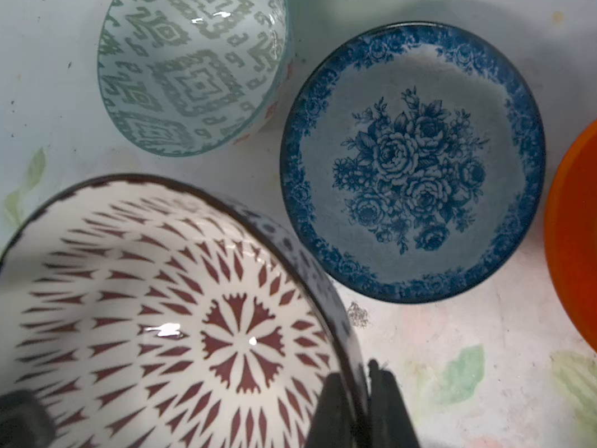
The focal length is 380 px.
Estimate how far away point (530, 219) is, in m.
0.151
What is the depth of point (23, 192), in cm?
29.6
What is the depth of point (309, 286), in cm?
8.5
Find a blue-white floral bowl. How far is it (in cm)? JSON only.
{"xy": [413, 148], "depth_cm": 21.2}
